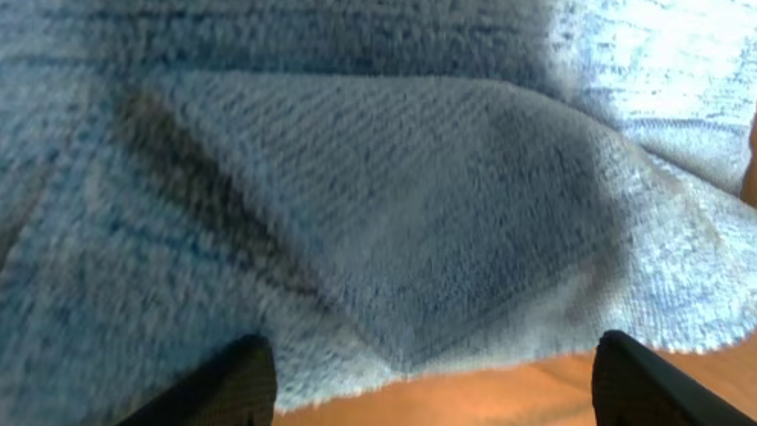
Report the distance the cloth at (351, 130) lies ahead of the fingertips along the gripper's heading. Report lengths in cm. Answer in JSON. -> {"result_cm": 1.7}
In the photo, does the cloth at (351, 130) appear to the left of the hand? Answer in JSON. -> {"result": true}
